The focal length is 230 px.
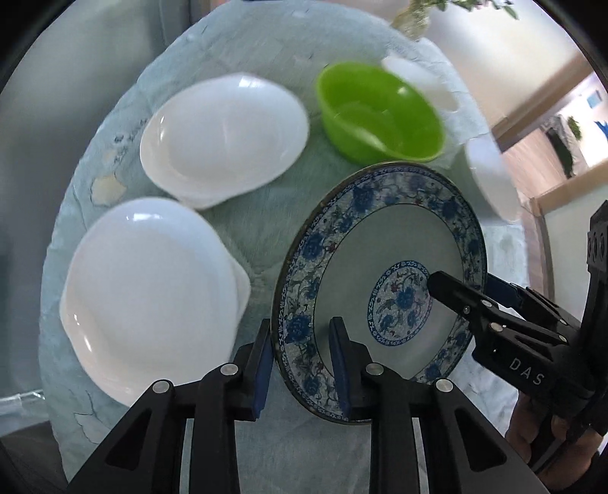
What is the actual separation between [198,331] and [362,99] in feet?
0.715

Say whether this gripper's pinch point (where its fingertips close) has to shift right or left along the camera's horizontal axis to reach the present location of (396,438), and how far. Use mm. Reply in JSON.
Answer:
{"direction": "right", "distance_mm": 25}

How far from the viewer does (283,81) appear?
16.4cm

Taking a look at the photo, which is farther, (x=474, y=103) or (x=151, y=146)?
(x=474, y=103)

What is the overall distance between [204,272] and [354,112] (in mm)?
172

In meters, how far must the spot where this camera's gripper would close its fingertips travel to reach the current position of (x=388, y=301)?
0.058

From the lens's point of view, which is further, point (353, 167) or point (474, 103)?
point (474, 103)

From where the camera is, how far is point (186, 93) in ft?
0.448

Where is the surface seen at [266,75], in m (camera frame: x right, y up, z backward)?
(-0.035, 0.174, -0.163)

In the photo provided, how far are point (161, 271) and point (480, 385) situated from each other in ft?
0.844

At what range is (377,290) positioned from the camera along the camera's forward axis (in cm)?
14.1

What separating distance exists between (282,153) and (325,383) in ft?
0.488

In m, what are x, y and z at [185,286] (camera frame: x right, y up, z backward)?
(-0.068, -0.013, -0.122)

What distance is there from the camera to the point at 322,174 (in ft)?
0.487

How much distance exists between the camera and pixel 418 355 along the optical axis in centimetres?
14.9

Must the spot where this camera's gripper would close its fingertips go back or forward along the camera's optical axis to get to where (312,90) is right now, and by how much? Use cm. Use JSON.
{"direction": "forward", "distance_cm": 3.5}

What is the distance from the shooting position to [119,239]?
0.117 m

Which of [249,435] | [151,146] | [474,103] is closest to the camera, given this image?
[249,435]

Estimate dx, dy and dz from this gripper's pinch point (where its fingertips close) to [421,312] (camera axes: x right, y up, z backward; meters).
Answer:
(0.085, -0.001, -0.021)

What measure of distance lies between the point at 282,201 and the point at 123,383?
0.520 feet

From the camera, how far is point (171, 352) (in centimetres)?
11.3

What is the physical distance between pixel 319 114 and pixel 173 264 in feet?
0.505

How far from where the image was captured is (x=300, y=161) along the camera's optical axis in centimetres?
14.8

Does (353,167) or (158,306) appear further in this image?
(353,167)

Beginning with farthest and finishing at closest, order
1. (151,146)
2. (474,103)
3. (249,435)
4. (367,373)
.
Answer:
(474,103)
(151,146)
(249,435)
(367,373)

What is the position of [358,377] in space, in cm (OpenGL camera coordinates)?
(2.1, -4.5, -8.3)

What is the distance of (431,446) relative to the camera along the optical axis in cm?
5.1
